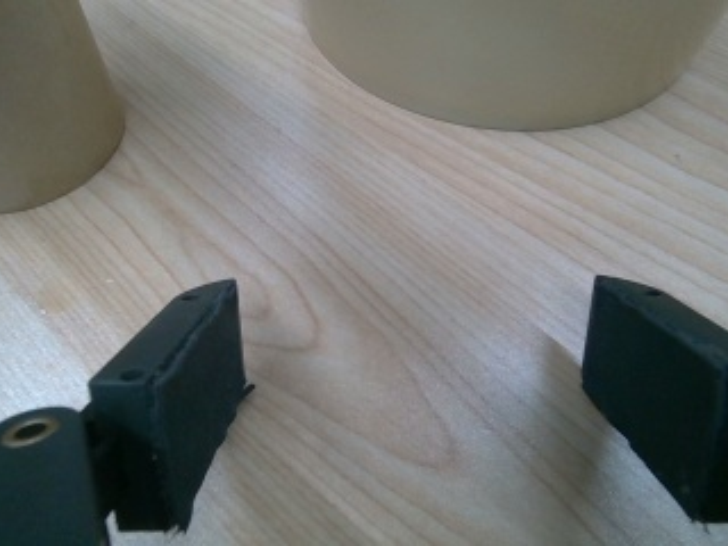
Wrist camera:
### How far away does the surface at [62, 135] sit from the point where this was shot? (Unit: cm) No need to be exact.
12

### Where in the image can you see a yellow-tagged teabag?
Not visible

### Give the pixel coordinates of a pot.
[510, 58]

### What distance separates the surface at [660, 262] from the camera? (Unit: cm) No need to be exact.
12

